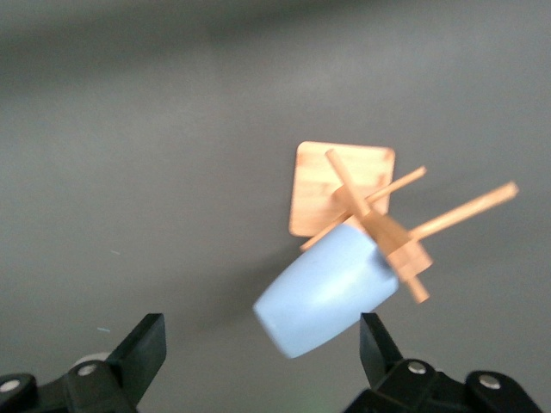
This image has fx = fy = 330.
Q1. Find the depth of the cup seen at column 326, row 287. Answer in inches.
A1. Looks like 10.4 in.

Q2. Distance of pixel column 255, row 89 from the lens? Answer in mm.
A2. Roughly 555 mm from the viewpoint.

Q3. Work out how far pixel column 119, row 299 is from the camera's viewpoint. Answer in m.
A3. Estimated at 0.629 m.

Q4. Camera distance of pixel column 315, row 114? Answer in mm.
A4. 558 mm.

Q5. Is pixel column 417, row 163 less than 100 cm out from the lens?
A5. Yes

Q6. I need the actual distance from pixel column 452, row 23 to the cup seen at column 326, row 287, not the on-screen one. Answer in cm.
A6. Around 50.4 cm, point to point.

